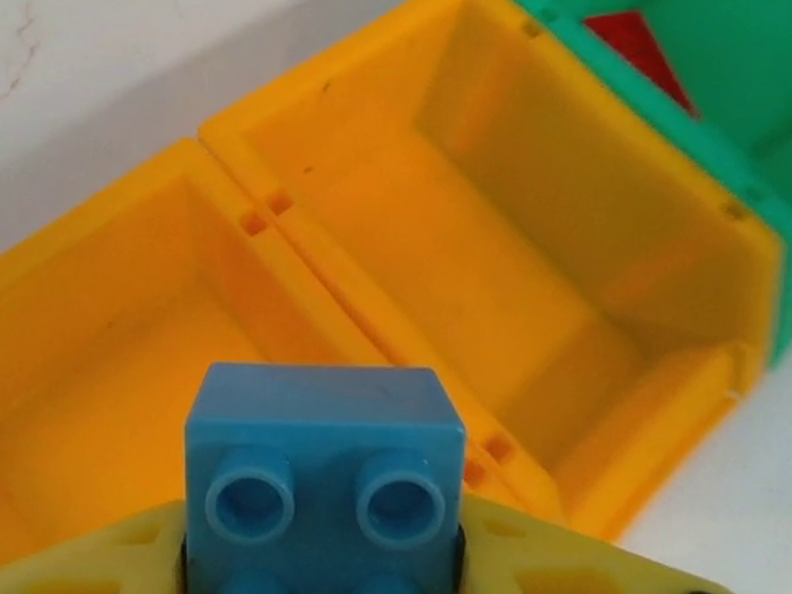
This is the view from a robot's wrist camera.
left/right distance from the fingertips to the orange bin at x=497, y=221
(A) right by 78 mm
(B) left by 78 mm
A
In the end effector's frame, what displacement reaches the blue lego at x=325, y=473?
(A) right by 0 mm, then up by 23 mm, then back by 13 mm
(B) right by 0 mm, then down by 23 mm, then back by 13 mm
A
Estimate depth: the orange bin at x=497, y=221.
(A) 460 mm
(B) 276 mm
B
